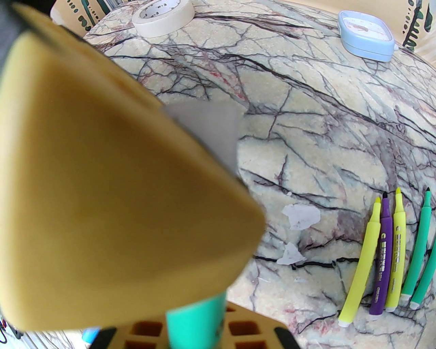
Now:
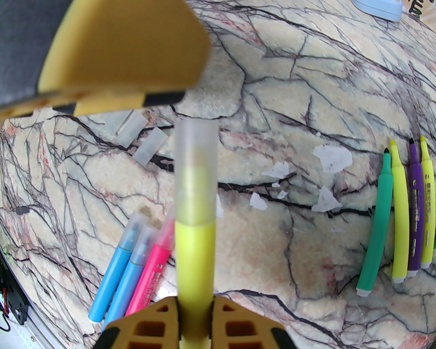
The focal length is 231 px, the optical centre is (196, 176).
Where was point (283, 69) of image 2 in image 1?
[263, 127]
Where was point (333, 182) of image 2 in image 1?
[299, 238]
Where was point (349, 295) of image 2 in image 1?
[310, 335]
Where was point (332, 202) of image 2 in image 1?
[296, 256]
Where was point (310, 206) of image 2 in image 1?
[275, 260]
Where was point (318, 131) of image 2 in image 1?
[289, 191]
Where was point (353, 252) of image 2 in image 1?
[314, 299]
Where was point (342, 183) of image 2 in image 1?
[308, 239]
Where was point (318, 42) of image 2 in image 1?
[301, 95]
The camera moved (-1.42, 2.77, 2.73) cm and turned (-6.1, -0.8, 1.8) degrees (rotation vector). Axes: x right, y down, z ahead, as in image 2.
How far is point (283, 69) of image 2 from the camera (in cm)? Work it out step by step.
Same point in image 1: (263, 127)
Lens distortion: too large to triangulate
Depth ≈ 19.3 cm
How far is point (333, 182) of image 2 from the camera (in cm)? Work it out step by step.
Same point in image 1: (299, 238)
Lens distortion: too large to triangulate
Depth ≈ 15.8 cm
